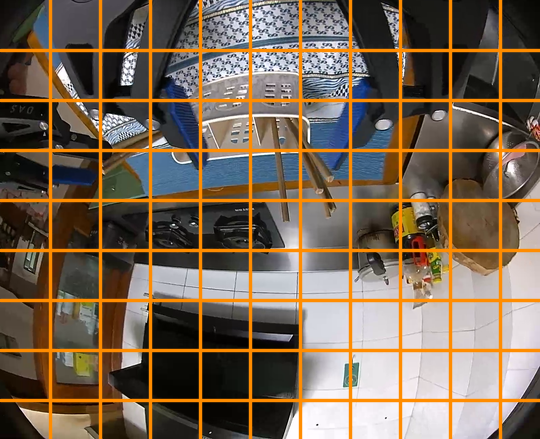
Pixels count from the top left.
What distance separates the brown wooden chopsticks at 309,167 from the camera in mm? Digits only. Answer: 185
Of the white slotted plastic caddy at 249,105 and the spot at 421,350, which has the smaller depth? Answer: white slotted plastic caddy at 249,105
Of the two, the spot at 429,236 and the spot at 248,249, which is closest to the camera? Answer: spot at 429,236
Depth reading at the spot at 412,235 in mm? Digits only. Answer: 558
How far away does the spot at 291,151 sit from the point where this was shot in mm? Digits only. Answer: 263
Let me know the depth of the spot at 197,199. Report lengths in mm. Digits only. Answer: 701
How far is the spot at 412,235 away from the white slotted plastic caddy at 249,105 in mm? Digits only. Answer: 624
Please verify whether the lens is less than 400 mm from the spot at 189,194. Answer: no
